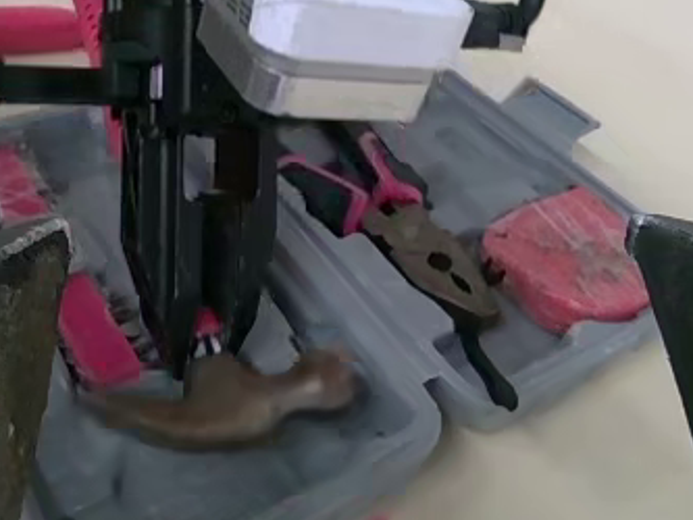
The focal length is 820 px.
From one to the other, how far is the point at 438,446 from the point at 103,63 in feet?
0.474

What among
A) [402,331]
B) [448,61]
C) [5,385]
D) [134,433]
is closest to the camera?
[5,385]

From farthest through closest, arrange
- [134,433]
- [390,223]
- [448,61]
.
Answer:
[390,223], [134,433], [448,61]

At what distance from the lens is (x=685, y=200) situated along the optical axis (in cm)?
35.0

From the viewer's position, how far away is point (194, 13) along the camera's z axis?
19.3cm

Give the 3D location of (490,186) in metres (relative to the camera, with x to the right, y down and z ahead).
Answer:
(0.056, -0.030, 0.330)

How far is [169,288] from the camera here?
21.9 centimetres

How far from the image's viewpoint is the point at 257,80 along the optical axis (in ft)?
0.500

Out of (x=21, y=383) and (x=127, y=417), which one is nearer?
(x=21, y=383)

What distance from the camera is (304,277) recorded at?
0.272 metres

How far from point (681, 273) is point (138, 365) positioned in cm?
17.2

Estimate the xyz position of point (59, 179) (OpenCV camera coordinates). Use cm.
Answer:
(-10.8, -3.0, 29.5)

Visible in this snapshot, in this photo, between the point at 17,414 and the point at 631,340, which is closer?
the point at 17,414

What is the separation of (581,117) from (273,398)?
0.193m

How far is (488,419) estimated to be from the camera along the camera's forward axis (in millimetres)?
245

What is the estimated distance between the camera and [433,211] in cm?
31.3

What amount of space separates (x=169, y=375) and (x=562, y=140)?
0.651 ft

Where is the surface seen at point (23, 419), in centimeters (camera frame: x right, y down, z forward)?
(-3.4, 1.7, 8.4)

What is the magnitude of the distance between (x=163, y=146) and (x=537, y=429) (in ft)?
0.459

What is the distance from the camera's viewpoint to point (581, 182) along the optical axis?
0.334 m

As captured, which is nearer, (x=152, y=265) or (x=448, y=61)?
(x=448, y=61)

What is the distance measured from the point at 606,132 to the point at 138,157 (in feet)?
0.806

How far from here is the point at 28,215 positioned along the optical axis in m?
0.267
